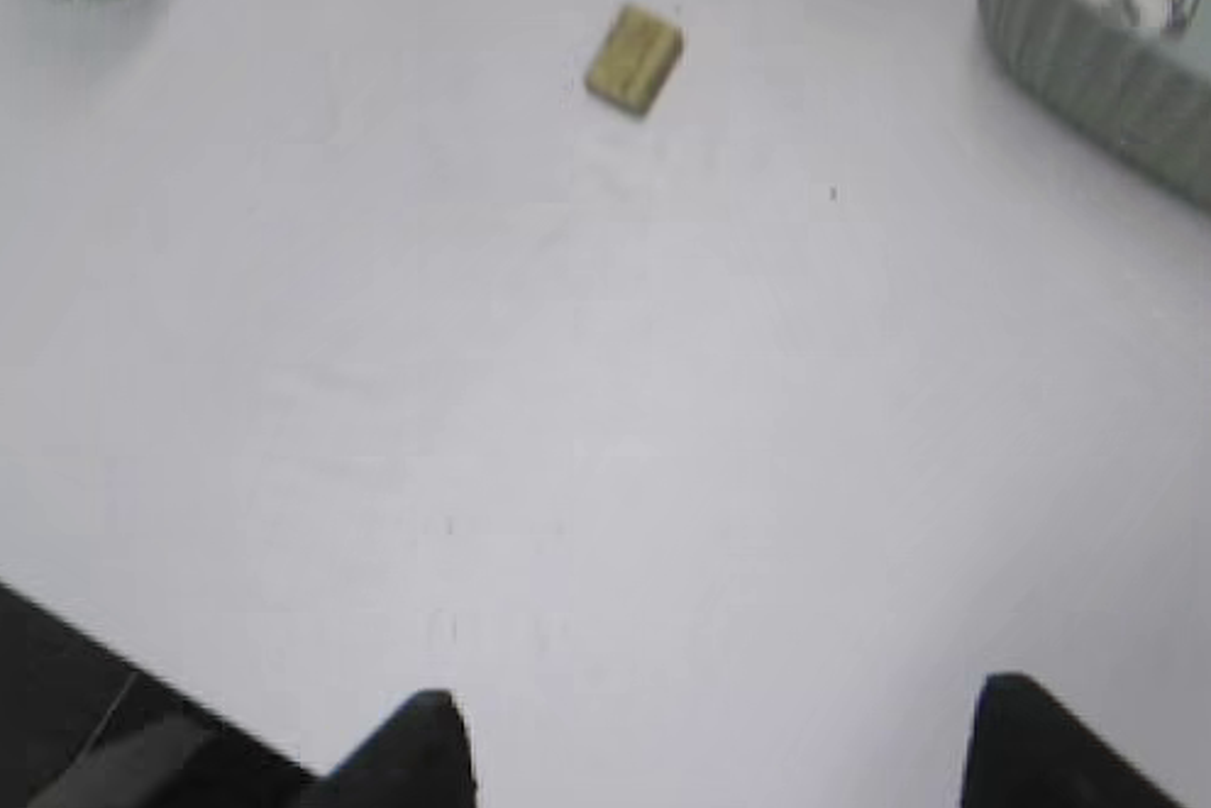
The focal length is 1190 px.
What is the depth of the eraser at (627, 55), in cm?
39.1
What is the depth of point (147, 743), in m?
0.934
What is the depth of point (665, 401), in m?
0.406
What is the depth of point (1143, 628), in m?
0.398
